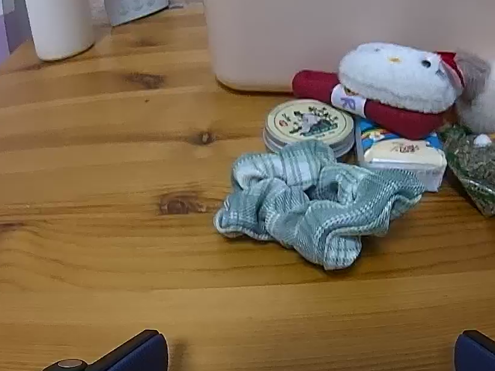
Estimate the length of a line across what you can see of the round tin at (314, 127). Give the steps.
Physical size ≈ 5.1 cm
Endpoints: (264, 122), (353, 131)
Size in the image = √((353 − 264)² + (131 − 122)²) = 89 px
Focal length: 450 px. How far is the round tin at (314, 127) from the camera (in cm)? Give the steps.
Depth = focal length × physical size / size in the image = 450 × 5.1 / 89 = 25.8 cm
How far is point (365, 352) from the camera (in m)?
0.176
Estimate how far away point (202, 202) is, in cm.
23.5
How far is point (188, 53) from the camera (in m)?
0.374
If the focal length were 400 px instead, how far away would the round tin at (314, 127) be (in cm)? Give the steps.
Depth = focal length × physical size / size in the image = 400 × 5.1 / 89 = 22.9 cm
